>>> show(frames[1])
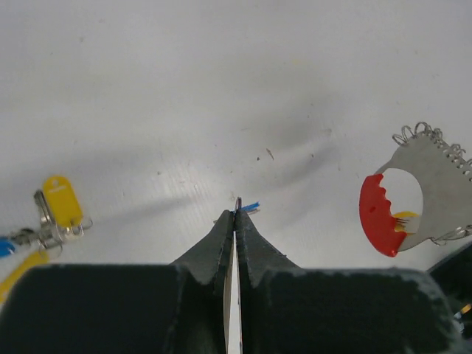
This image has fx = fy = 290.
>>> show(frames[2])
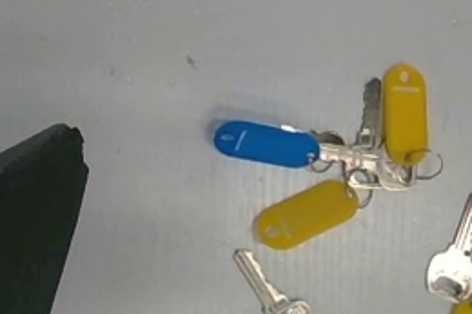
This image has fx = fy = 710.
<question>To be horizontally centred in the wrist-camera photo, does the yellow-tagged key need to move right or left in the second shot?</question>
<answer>left</answer>
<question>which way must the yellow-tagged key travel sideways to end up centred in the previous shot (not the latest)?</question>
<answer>right</answer>
